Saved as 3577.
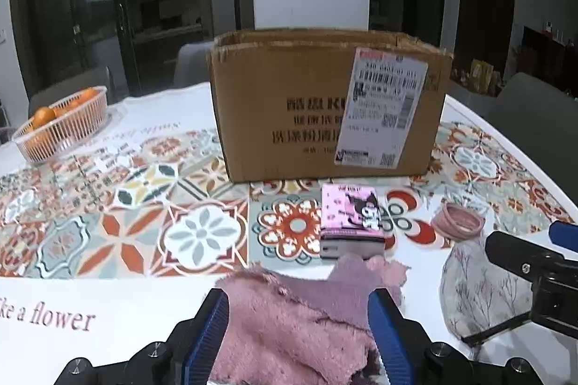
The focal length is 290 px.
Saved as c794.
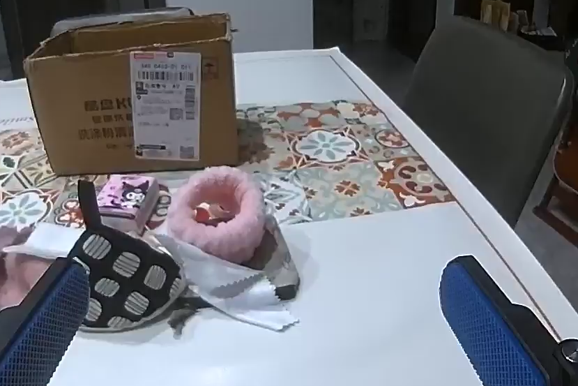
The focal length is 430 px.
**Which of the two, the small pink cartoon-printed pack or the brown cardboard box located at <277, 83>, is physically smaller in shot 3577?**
small pink cartoon-printed pack

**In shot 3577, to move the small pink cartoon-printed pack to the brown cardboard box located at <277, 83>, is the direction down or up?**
up

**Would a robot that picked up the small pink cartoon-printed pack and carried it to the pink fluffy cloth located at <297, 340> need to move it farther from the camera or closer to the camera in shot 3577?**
closer

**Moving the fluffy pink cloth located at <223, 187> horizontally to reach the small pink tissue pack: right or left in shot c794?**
left

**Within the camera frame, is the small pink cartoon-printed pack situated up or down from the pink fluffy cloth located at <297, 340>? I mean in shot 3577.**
up

